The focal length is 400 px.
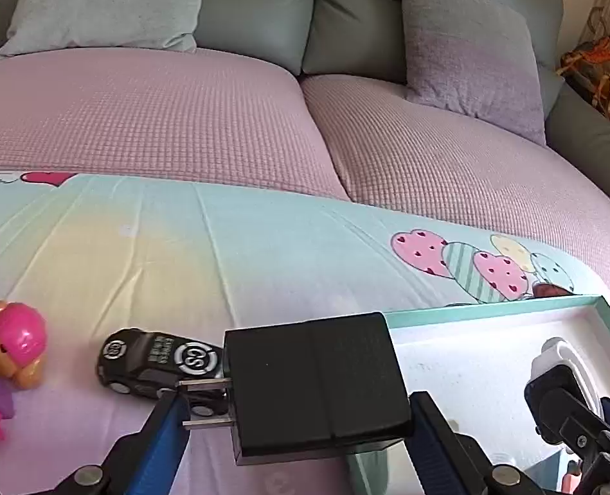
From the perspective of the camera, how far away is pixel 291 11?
2.542 ft

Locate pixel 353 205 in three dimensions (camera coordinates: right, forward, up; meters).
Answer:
(0.044, 0.355, 0.038)

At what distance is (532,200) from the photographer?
1.683 feet

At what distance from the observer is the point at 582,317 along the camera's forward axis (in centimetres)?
29.8

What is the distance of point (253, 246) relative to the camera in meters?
0.28

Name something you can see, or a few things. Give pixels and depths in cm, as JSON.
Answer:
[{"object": "sofa", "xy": [141, 112], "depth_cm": 41.5}, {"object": "toy car", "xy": [157, 363], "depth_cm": 16.4}, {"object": "black charger", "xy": [317, 385], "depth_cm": 10.3}, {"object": "printed sheet", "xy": [179, 253], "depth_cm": 25.1}]

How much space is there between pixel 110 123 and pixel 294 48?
55.8 cm

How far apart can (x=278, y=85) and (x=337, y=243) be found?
0.45m

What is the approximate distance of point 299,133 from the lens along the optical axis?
1.571 feet

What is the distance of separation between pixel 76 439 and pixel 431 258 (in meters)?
0.28

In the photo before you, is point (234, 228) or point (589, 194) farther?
point (589, 194)

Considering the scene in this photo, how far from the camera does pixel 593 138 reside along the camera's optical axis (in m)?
0.84

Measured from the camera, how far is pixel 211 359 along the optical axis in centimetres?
17.3

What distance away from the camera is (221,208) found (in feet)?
0.99

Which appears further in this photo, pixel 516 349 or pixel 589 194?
pixel 589 194

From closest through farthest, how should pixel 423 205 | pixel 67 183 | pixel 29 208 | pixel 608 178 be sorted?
1. pixel 29 208
2. pixel 67 183
3. pixel 423 205
4. pixel 608 178

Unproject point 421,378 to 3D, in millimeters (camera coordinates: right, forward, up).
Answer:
(71, 219, -77)

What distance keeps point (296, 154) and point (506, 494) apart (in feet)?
1.34
